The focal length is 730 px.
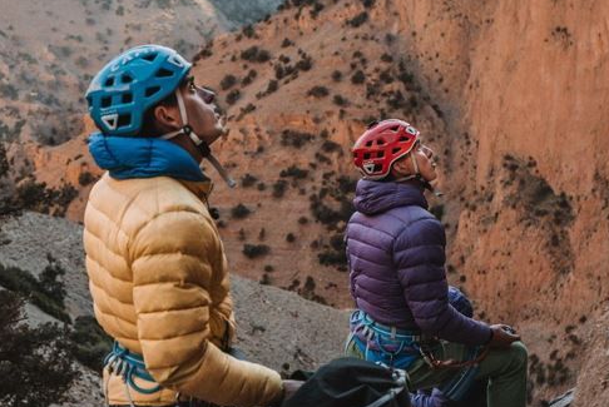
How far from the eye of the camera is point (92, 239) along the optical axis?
2.79 meters

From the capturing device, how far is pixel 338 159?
35.6m

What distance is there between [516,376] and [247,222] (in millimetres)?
30124

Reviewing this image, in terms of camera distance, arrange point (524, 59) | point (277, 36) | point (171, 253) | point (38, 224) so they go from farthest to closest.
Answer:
point (277, 36)
point (524, 59)
point (38, 224)
point (171, 253)

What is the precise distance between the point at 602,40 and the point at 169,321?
24.0 m

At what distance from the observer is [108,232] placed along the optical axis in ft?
8.75

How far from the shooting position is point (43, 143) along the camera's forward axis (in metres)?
53.6

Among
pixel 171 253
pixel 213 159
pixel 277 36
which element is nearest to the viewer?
pixel 171 253

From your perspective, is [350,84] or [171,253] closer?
[171,253]

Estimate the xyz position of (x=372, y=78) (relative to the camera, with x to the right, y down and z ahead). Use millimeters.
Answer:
(3496, -6413, 37251)

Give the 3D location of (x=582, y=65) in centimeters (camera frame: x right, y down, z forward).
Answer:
(931, -463, 2423)

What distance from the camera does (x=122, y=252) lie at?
2583mm

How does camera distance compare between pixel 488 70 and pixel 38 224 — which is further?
pixel 488 70

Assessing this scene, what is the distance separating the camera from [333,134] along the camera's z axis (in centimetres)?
3617

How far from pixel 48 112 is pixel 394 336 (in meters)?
65.2

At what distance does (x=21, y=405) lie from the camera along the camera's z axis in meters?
8.73

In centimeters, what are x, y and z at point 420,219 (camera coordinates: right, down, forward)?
(64, 9, 399)

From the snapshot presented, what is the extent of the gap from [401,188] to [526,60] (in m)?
25.1

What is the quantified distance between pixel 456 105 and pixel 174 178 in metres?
33.9

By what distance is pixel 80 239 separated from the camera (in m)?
22.9

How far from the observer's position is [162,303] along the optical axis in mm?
2421

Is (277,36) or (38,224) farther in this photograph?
(277,36)

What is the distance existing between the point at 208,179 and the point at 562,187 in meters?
23.1
